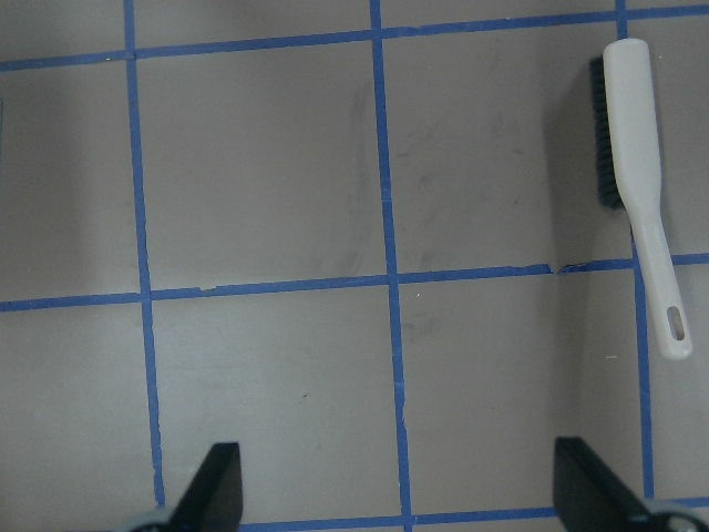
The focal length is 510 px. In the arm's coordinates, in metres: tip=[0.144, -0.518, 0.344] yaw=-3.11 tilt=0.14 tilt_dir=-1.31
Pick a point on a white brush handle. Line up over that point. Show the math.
White brush handle: at (626, 58)
Where the gripper would land: (382, 339)
Gap right in the picture ≈ 0.220 m
Gap up in the picture ≈ 0.251 m
Picture right, in the arm's axes = (cos(yaw), sin(yaw)) = (cos(-3.11), sin(-3.11)) = (-1.000, -0.032)
Picture up, in the arm's axes = (-sin(yaw), cos(yaw)) = (0.032, -1.000)
Move = gap right × picture right + gap up × picture up = 0.220 × (-1.000, -0.032) + 0.251 × (0.032, -1.000) = (-0.212, -0.258) m
Goal = tip + move = (0.144, -0.518) + (-0.212, -0.258) = (-0.068, -0.776) m
Length of the move = √((-0.212)² + (-0.258)²) = 0.334 m
Lined up to begin with (within 0.02 m)? 0.334 ≥ 0.02, so no
